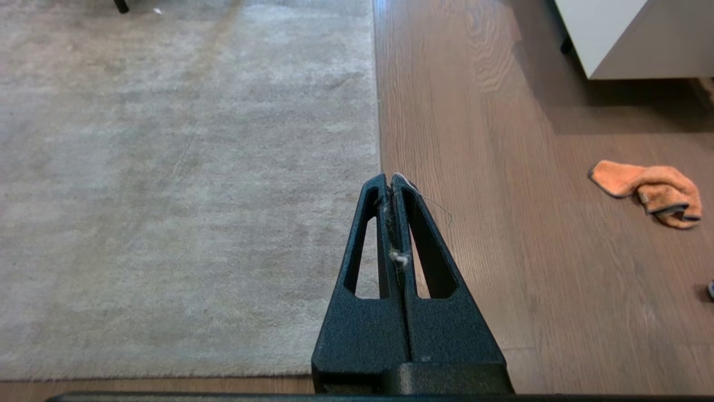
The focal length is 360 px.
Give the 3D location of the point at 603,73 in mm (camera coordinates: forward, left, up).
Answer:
(793, -546, 297)

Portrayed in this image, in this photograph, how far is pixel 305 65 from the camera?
976 millimetres

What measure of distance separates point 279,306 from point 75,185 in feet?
1.827

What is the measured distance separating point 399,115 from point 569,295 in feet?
1.792

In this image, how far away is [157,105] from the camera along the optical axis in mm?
910

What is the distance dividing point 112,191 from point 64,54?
1.672 feet

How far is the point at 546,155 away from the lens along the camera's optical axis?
0.847m

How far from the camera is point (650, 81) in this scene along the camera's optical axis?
0.932 m

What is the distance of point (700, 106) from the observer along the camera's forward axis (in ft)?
3.000

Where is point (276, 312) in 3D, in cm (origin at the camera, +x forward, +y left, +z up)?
(68.6, 15.5, -20.0)

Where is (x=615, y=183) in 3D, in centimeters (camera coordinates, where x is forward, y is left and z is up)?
(80.1, -57.7, 5.3)

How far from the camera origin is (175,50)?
100.0cm

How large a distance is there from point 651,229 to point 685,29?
39.9 cm

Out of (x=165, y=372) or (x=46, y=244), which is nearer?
(x=165, y=372)

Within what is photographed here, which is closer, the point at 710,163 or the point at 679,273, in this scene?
the point at 679,273

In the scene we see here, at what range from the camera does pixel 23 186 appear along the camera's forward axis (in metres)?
0.806

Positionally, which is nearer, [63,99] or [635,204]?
[635,204]

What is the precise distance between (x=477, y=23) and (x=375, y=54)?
0.334 metres

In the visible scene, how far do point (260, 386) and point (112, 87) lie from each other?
853 millimetres

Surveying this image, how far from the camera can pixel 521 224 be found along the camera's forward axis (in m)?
0.770

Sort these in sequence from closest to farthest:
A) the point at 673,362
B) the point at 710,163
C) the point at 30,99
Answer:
1. the point at 673,362
2. the point at 710,163
3. the point at 30,99

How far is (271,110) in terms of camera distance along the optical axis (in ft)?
2.969

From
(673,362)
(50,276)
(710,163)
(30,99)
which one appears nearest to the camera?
(673,362)
